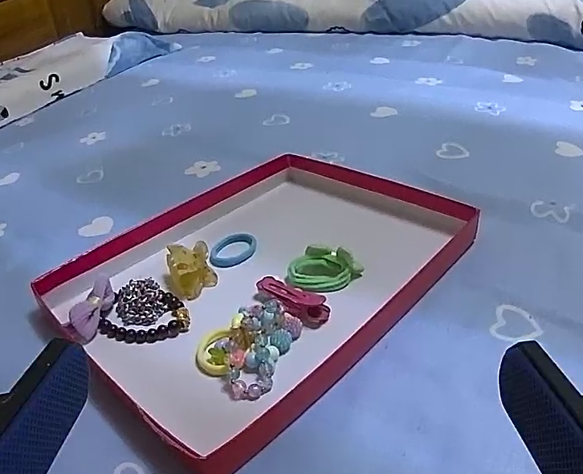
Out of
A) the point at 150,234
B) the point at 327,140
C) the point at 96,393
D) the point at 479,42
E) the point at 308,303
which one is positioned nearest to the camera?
the point at 96,393

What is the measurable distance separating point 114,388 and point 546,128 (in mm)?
548

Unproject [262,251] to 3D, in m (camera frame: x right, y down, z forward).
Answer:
(-0.023, 0.012, 0.401)

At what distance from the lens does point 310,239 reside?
41.0 centimetres

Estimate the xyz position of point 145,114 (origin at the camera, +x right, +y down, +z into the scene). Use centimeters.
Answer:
(-23.4, -19.3, 74.9)

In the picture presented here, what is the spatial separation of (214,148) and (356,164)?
18.9cm

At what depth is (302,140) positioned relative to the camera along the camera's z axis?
23.17 inches

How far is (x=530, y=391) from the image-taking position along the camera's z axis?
0.09 metres

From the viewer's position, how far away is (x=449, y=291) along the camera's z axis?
0.34 metres

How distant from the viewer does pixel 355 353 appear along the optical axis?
0.28 m

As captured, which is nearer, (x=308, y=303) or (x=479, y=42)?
(x=308, y=303)

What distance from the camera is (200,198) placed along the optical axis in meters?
0.43

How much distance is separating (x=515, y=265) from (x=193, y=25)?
1171 millimetres

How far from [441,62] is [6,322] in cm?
77.6

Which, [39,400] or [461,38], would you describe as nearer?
[39,400]

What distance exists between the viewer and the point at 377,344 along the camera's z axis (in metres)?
0.30

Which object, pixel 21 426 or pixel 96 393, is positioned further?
pixel 96 393

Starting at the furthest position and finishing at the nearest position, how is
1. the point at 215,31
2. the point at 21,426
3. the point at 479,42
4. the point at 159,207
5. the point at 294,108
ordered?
the point at 215,31 > the point at 479,42 > the point at 294,108 > the point at 159,207 > the point at 21,426

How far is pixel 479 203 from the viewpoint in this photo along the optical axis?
426mm

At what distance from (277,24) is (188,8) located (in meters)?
0.31

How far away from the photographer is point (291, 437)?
0.802 feet

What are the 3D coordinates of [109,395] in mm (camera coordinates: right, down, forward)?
(-108, 96, 272)

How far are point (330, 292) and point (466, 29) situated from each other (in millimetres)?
847
